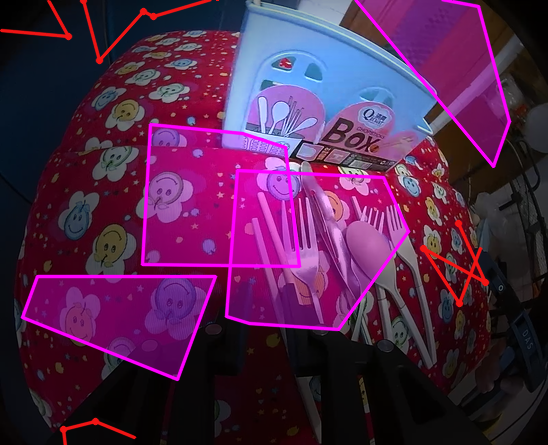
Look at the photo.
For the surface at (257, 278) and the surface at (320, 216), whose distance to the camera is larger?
the surface at (320, 216)
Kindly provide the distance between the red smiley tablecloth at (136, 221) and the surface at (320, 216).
approximately 128 mm
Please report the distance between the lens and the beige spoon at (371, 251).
approximately 139 mm
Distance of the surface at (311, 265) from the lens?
approximately 139 mm
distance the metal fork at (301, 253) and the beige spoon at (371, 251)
approximately 51 mm
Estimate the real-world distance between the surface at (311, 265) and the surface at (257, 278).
approximately 38 mm
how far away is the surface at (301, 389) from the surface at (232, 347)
approximately 78 mm
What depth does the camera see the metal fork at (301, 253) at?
approximately 141 mm
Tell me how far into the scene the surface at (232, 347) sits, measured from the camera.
approximately 73 mm
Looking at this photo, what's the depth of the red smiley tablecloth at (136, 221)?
approximately 120 mm
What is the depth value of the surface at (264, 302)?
approximately 126 mm
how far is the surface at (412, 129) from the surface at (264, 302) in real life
approximately 185 mm
